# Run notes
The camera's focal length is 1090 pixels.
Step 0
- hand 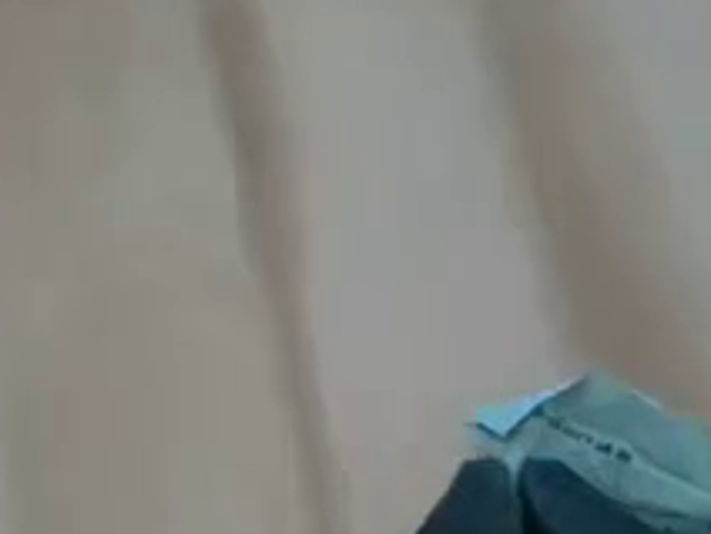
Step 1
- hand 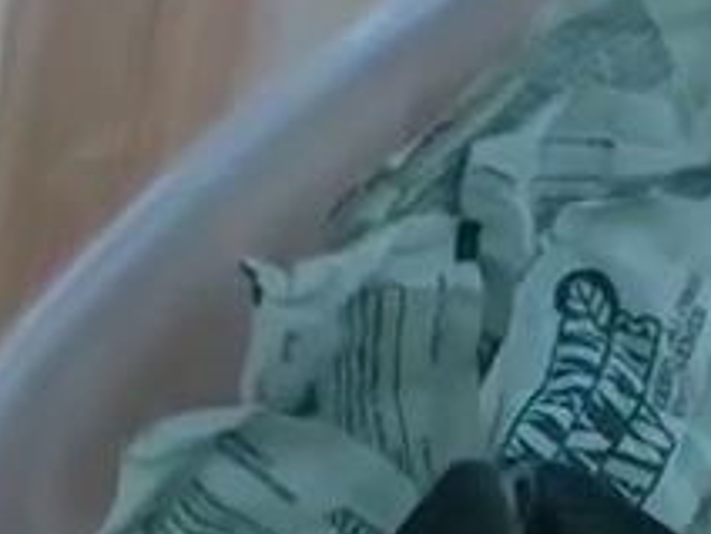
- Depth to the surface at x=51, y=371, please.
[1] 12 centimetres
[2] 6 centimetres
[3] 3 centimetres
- [1] 12 centimetres
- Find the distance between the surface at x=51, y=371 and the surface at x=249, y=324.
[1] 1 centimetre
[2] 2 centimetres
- [2] 2 centimetres
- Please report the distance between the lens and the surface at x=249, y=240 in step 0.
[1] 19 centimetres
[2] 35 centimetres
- [1] 19 centimetres
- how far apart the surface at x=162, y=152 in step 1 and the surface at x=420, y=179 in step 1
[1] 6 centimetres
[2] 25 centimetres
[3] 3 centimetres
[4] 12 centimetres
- [3] 3 centimetres
